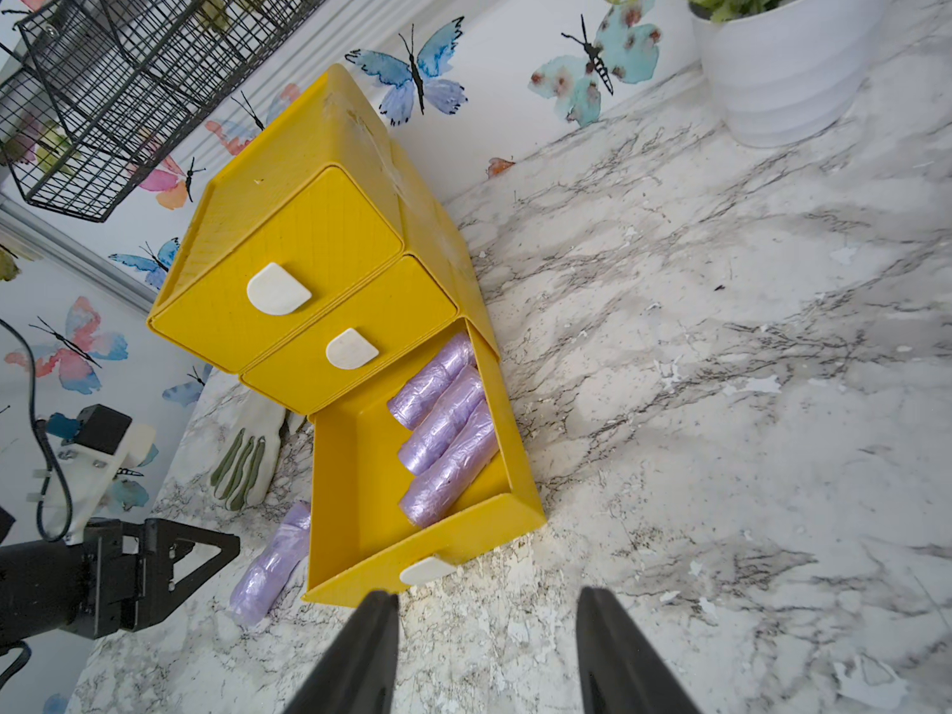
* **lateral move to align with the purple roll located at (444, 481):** left: 0.03 m
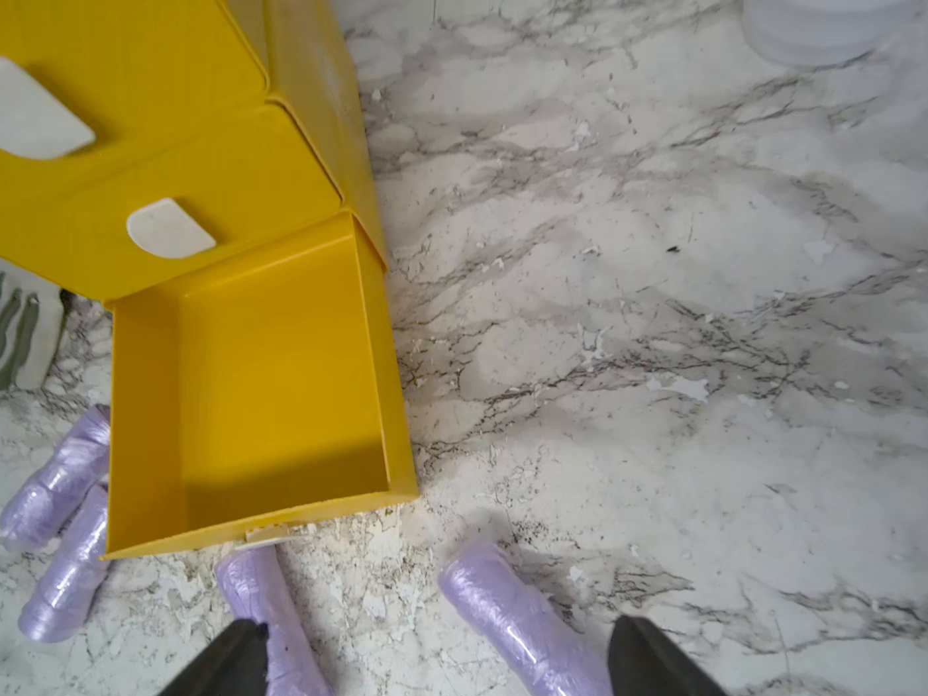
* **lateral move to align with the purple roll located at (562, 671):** right: 0.06 m
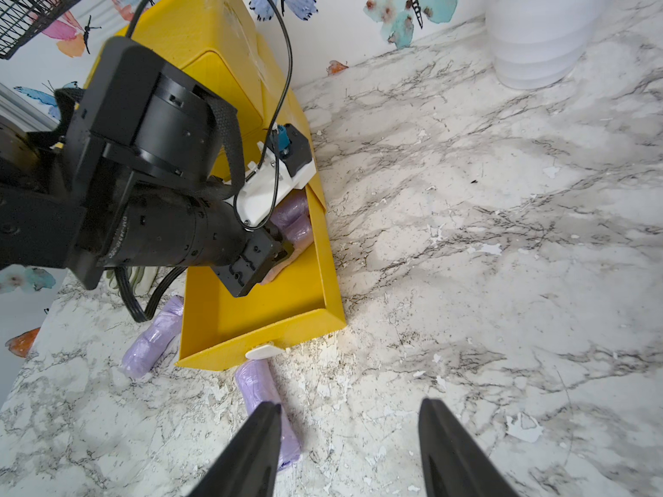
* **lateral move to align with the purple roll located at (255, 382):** left: 0.09 m
